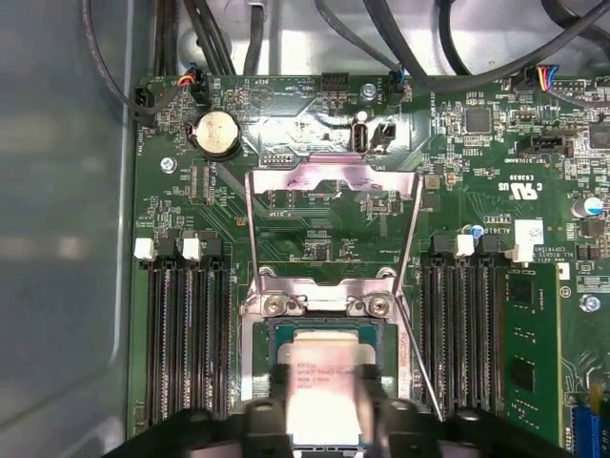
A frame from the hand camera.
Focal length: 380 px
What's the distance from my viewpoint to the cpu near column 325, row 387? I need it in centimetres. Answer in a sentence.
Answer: Seen from the camera, the cpu near column 325, row 387 lies at a depth of 15.5 cm.
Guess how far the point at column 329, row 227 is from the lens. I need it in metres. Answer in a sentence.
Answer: The point at column 329, row 227 is at a depth of 0.175 m.
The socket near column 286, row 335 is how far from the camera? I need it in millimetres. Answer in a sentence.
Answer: From the viewpoint of this photo, the socket near column 286, row 335 is 166 mm away.
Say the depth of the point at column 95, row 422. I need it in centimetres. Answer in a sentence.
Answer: Seen from the camera, the point at column 95, row 422 lies at a depth of 15.1 cm.
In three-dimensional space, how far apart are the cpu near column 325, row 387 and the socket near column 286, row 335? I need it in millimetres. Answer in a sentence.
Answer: The distance from the cpu near column 325, row 387 to the socket near column 286, row 335 is 27 mm.
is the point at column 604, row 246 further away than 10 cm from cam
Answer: Yes.
